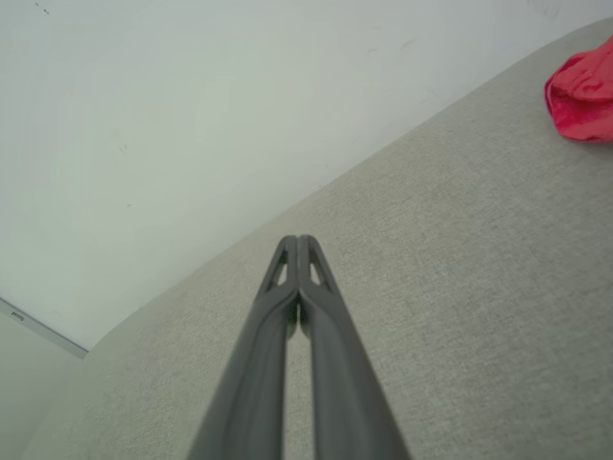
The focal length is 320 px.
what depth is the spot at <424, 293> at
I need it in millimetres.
223 millimetres
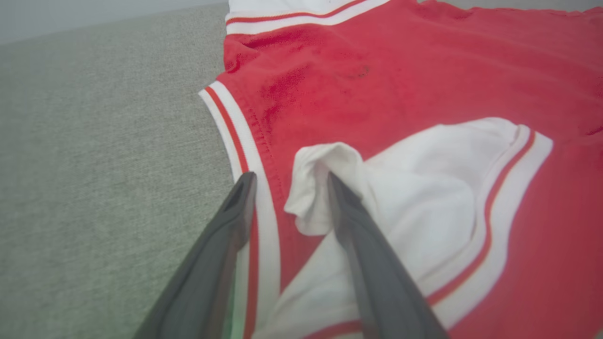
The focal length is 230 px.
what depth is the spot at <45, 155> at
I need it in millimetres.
122 millimetres
